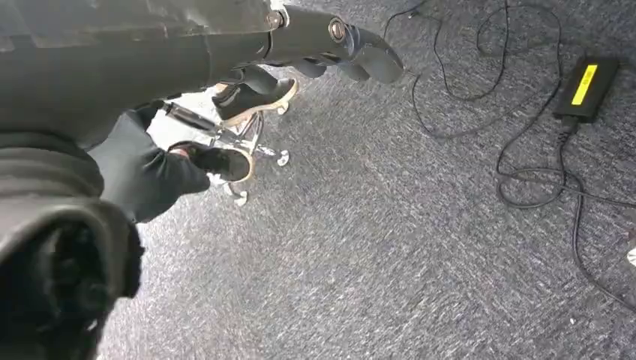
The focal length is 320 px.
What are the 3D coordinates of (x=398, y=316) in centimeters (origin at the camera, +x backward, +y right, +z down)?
(-63.0, 14.8, 26.7)

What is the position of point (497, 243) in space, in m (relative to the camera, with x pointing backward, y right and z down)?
(-0.560, 0.306, 0.110)

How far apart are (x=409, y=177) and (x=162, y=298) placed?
1.070 metres

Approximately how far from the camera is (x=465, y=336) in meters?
0.543

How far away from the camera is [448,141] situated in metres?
0.687

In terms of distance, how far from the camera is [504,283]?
1.745 ft

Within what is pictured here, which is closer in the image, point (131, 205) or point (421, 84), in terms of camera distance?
point (131, 205)

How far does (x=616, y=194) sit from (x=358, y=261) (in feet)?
1.537

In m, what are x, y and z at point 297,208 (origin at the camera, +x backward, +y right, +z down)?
(-0.918, -0.074, 0.078)

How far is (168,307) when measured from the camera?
1.182 metres

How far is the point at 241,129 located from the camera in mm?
1102

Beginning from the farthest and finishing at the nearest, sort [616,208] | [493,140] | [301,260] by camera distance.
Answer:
[301,260] → [493,140] → [616,208]

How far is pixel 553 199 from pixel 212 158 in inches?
31.81

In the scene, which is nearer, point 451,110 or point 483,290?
point 483,290

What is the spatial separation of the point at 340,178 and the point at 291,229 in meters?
0.205

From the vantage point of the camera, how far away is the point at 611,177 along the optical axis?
0.490 metres

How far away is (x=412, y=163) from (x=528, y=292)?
33.2 centimetres

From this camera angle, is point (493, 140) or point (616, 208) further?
point (493, 140)

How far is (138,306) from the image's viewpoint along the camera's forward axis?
52.39 inches

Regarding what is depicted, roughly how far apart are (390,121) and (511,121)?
0.274 meters

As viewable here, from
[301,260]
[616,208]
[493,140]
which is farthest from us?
[301,260]

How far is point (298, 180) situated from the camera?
952 mm

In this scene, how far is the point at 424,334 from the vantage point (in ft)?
1.925
